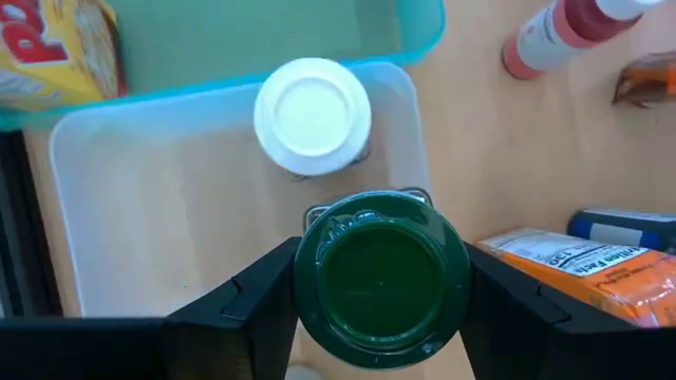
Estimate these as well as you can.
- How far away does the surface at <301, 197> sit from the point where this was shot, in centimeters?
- Estimated at 23.9 cm.
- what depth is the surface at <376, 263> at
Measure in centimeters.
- Around 8.1 cm.
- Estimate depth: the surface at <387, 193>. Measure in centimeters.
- The camera is 8.6 cm from the surface at <387, 193>.
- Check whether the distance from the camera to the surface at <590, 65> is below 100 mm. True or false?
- False
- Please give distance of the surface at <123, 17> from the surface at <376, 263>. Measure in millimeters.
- About 258 mm.
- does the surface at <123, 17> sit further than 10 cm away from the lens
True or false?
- True
